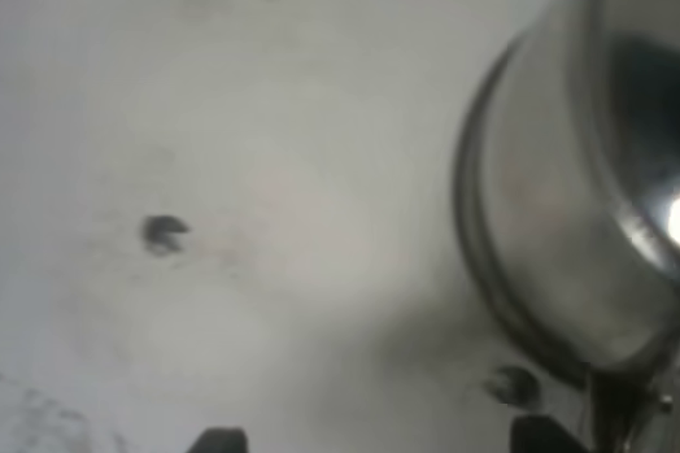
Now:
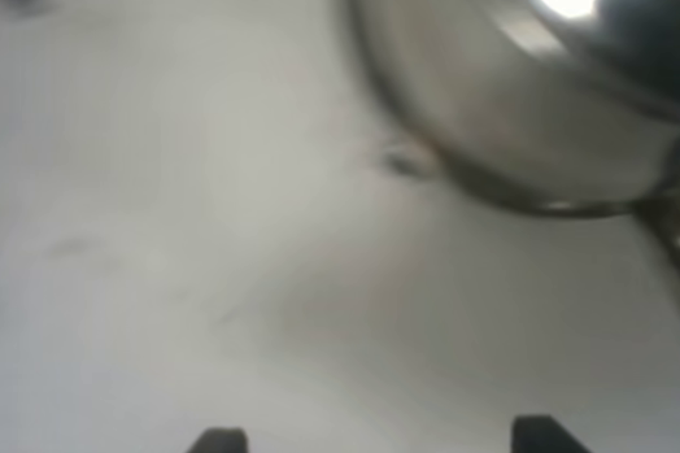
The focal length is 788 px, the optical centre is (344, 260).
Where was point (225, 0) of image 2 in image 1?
[328, 228]
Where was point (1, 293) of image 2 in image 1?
out of view
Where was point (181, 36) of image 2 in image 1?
[286, 264]
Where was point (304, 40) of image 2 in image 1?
[406, 263]
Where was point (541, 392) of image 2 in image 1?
out of view
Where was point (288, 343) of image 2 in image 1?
out of view
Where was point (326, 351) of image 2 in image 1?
out of view
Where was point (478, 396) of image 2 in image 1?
out of view
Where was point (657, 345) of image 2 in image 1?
out of view
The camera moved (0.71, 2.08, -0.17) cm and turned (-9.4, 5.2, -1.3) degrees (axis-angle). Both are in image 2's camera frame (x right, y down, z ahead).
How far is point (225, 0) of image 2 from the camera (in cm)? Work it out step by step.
Match in image 1: (328, 228)
Lens distortion: small
Corrected for the turn = (328, 228) rotated by (9.4, -5.2, 1.3) degrees = (257, 95)
Shift in y = 95 - 0 = 95 px
Pixels from centre = 95 - 260 = -165 px
Depth = (focal length · move down - pixels from centre · move ahead) / shift = (788 · 2.08 - (-165) · (-0.17)) / 95 = (1639.04 - 28.05) / 95 = 1610.99 / 95 = 17.0 cm
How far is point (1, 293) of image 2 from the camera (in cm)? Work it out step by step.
Match in image 1: out of view, so can't triangulate
Depth by eye ≈ 18.1 cm
